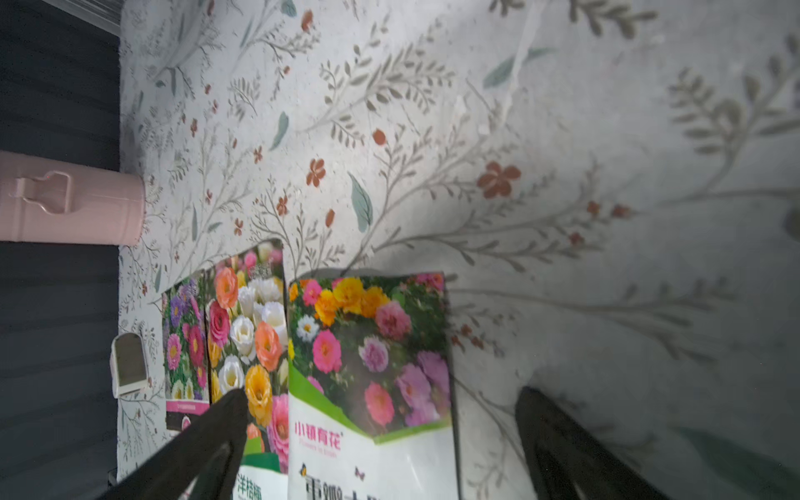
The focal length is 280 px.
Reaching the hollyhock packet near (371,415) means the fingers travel 8 millimetres to the left, 37 millimetres down and 21 millimetres forward.
